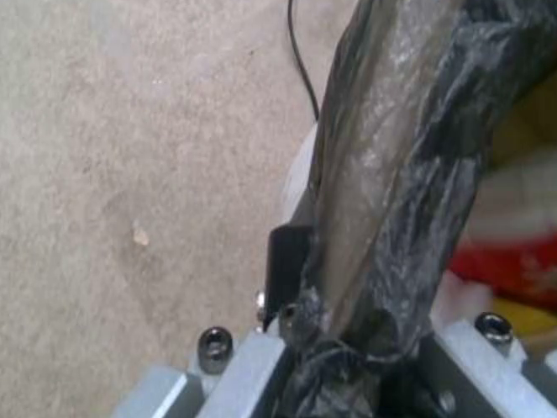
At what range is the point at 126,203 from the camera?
0.432 meters

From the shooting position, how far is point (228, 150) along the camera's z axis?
462 mm

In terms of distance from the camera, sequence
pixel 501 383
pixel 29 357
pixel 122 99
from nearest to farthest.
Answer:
pixel 501 383 < pixel 29 357 < pixel 122 99

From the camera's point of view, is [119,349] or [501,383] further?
[119,349]

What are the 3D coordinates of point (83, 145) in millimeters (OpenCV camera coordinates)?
(-219, -53, 468)

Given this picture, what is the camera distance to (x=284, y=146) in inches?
18.30

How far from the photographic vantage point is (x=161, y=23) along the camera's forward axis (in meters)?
0.560

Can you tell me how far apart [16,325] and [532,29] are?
0.425 metres

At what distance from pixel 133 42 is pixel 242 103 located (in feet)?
0.559

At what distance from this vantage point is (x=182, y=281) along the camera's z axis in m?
0.394

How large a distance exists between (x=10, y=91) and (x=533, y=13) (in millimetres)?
577

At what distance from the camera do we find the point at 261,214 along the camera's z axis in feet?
1.393

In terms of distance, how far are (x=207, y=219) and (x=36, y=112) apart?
0.808ft

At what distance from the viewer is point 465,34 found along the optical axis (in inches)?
3.46

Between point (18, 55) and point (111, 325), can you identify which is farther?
point (18, 55)

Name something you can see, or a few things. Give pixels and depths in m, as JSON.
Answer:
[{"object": "dark bag", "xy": [401, 140], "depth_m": 0.089}, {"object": "carpet", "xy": [56, 106], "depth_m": 0.497}]

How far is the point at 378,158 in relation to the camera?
9.1cm

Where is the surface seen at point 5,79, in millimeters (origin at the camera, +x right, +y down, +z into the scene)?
(-343, -122, 521)
